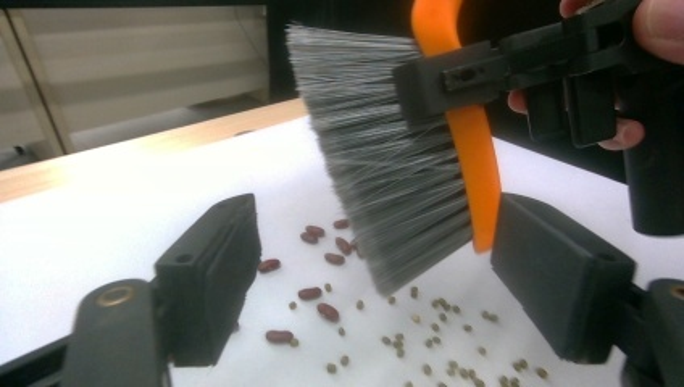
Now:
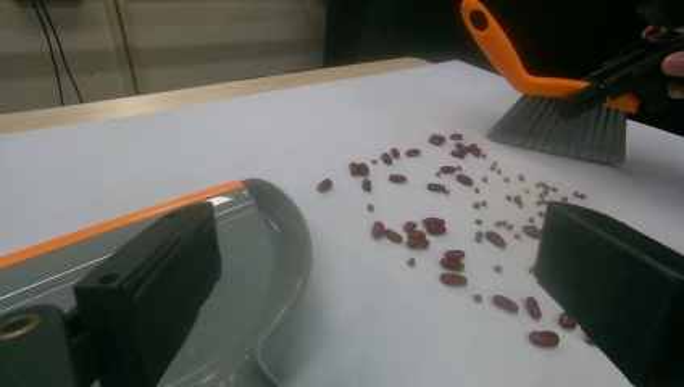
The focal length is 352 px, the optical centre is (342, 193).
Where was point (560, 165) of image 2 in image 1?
[471, 258]
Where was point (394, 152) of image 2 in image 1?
hidden
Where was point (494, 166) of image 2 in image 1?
hidden
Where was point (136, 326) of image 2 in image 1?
on the gripper
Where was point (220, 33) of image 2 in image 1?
[149, 60]
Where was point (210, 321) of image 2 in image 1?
out of view
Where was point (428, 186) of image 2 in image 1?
[266, 336]
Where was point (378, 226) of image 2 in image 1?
out of view
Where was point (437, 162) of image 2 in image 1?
[300, 278]
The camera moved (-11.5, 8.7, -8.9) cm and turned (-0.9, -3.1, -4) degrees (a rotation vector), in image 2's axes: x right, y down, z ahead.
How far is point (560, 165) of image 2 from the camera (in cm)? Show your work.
In image 1: (471, 258)
Lens distortion: small
Without the rotation = (471, 258) rotated by (0.9, 3.1, 4) degrees = (488, 263)
Shift in y = 263 - 165 = 98 px
Pixels from centre = 263 - 193 = 70 px
Depth = (focal length * move down - pixels from centre * move ahead) / shift = (352 * 8.7 - 70 * (-8.9)) / 98 = (3062.4 - (-623)) / 98 = 3685.4 / 98 = 37.6 cm
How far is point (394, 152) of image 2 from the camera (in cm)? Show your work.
In image 1: hidden, so can't triangulate
Depth: about 34.6 cm
